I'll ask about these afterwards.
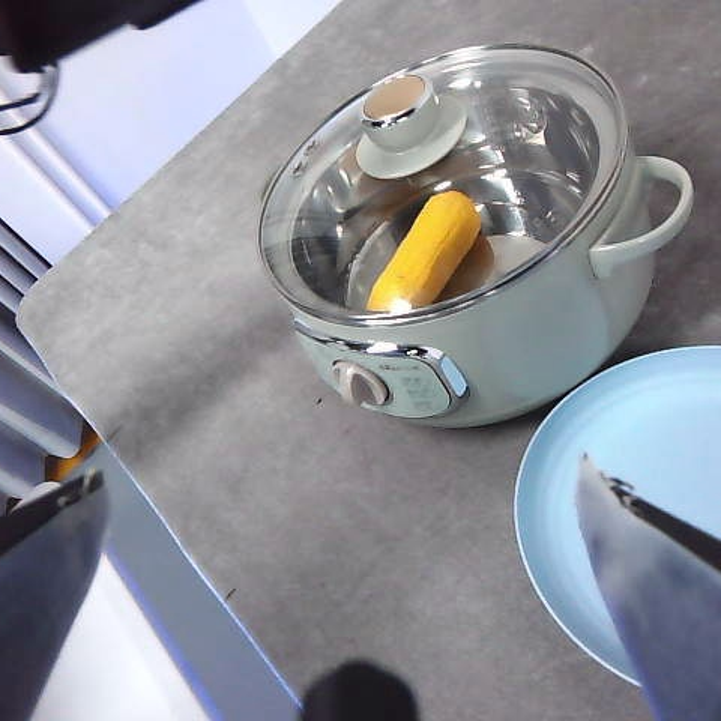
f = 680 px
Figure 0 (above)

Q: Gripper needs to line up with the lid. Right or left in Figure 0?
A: right
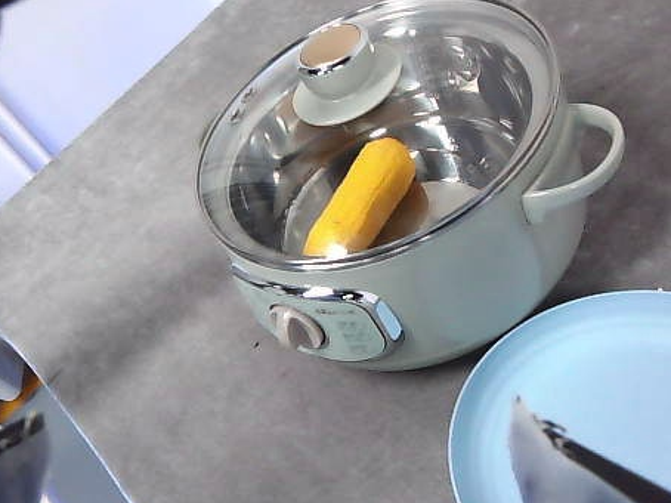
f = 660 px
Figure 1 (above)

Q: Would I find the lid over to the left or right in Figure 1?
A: right
